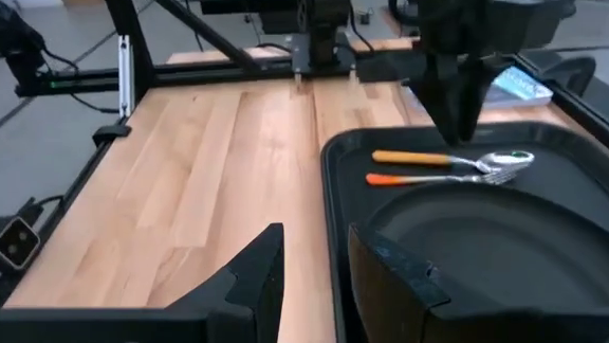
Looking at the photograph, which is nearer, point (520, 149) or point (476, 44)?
point (476, 44)

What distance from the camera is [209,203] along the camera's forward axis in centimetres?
43.5

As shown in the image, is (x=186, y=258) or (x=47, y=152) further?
(x=47, y=152)

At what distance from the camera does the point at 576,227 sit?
0.366 meters

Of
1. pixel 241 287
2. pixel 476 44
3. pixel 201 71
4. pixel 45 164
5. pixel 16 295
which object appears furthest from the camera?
pixel 45 164

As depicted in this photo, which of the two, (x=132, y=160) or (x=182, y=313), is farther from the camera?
(x=132, y=160)

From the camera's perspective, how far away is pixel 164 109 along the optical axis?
2.087ft

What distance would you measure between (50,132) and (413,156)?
2.586 m

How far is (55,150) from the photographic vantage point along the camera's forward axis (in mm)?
2065

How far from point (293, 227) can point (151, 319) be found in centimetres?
37.0

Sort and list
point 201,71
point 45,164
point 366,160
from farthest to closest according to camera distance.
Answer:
point 45,164, point 201,71, point 366,160

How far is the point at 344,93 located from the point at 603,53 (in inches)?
122.80

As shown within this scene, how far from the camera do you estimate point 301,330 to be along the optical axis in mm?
306

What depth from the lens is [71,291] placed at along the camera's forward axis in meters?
0.343

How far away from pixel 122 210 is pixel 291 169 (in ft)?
0.753

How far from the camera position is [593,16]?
333.3 cm

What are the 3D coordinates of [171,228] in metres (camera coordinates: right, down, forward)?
(-0.160, 0.068, 0.405)

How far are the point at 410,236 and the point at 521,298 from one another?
0.112 m

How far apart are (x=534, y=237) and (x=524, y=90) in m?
0.334

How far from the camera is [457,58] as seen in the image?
0.997 ft

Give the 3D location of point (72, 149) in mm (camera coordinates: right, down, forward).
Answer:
(-1452, -136, 2067)

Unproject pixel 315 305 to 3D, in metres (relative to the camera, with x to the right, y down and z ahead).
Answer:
(0.010, 0.127, 0.324)

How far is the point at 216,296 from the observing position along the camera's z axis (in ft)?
0.196
